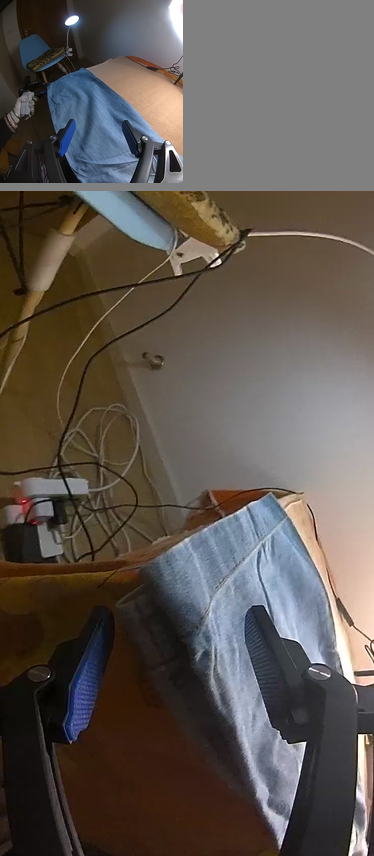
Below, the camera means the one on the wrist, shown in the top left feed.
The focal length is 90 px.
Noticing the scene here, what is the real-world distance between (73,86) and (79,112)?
6.12 inches

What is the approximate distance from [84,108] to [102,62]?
913 millimetres

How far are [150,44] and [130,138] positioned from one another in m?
0.568

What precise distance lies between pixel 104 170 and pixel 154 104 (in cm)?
25.6

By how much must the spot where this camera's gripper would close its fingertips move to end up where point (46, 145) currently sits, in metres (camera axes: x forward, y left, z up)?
(-0.065, 0.053, -0.003)

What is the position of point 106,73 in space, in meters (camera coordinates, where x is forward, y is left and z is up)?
(0.433, -0.073, 0.093)

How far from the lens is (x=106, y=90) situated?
31.5 cm

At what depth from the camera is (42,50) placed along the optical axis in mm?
811

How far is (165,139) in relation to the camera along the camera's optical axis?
0.480ft

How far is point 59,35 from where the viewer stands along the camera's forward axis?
1218mm

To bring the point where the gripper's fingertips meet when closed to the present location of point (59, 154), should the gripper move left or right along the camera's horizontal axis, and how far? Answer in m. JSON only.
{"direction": "left", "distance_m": 0.040}

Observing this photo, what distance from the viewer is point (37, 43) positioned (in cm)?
74.6

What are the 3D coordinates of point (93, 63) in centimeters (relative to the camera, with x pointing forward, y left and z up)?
(127.1, -2.7, 42.1)

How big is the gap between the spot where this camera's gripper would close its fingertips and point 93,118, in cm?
11.9

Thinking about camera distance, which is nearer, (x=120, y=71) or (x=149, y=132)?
(x=149, y=132)

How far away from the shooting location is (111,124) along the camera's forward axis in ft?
0.701

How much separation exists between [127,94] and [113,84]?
8.0 cm

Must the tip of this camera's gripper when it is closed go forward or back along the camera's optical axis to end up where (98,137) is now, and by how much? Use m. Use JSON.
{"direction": "forward", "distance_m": 0.068}

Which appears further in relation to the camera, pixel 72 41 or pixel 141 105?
pixel 72 41

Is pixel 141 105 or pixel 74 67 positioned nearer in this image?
pixel 141 105

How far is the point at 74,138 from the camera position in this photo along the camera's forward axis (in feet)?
0.687

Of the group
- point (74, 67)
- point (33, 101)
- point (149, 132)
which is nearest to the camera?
point (149, 132)

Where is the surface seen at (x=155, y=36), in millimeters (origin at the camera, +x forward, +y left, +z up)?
(325, -361, 331)

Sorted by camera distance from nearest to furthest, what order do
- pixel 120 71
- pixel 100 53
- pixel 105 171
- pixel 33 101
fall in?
pixel 105 171 → pixel 33 101 → pixel 120 71 → pixel 100 53

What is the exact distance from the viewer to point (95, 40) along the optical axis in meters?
0.956

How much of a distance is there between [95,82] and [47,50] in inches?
33.65

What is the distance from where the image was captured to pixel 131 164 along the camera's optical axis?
121 millimetres
